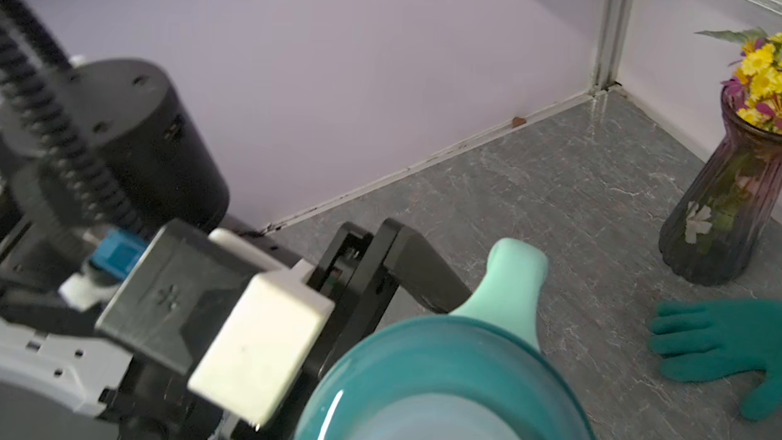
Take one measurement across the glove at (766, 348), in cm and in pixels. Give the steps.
Actual size ≈ 12.5 cm
Endpoints: (766, 300), (766, 416)
Apparent size = 416 − 300 = 116 px
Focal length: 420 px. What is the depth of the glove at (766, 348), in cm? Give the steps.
Distance from the camera = focal length × actual size ÷ apparent size = 420 × 12.5 ÷ 116 = 45.3 cm
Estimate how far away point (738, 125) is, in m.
0.375
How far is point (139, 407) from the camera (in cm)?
37.4
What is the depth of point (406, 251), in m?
0.183
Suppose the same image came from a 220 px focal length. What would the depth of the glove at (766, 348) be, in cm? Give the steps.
Distance from the camera = focal length × actual size ÷ apparent size = 220 × 12.5 ÷ 116 = 23.7 cm
